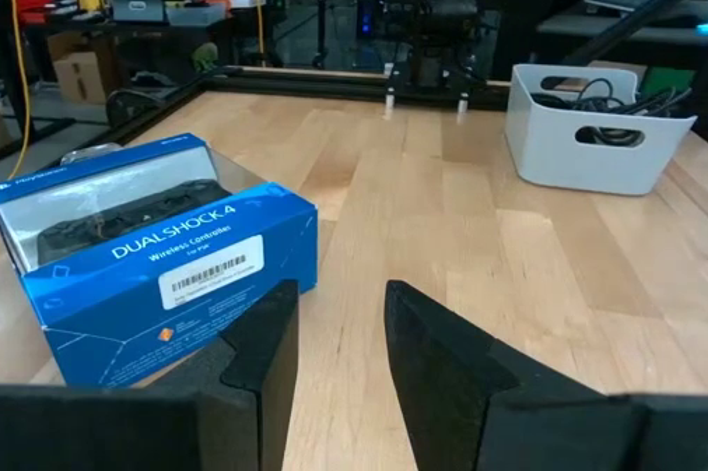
How much approach distance remains between the fingertips and the box at pixel (x=175, y=249), in m? Round it. 0.14 m
What is the Euclidean distance from the gripper fingertips to the pale grey bin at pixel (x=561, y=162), in m? Round it. 0.43 m
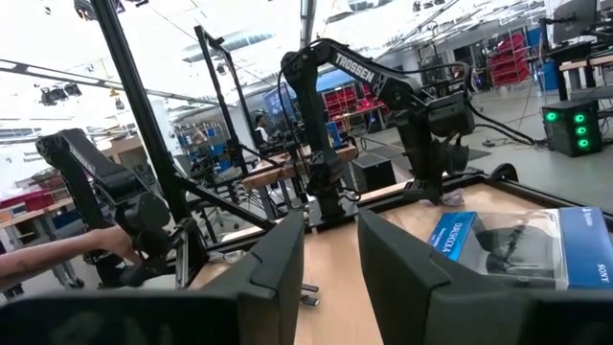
How much approach distance remains between the fingertips and the box at pixel (x=539, y=248), in m? Round it. 0.21 m
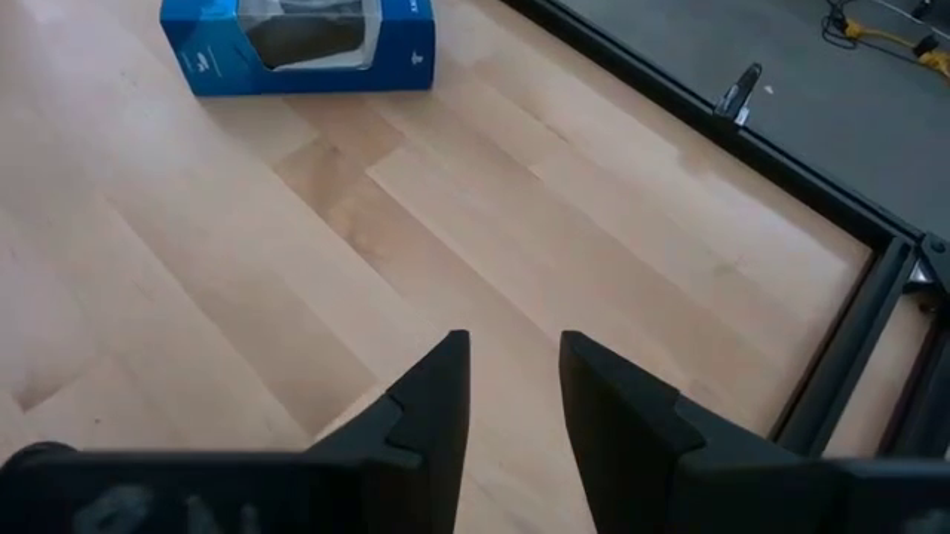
How much approach distance remains between the fingertips and the blue box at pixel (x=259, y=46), in m? Round it. 0.29 m
